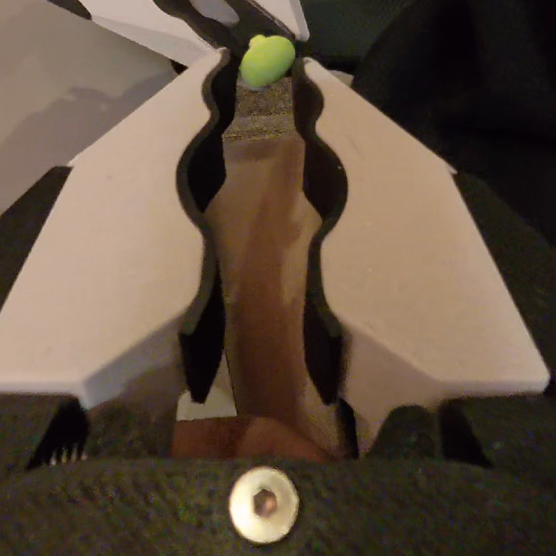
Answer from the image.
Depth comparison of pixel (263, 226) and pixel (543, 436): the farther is pixel (263, 226).
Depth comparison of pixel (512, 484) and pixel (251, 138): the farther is pixel (251, 138).
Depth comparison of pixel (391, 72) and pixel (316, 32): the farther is pixel (316, 32).
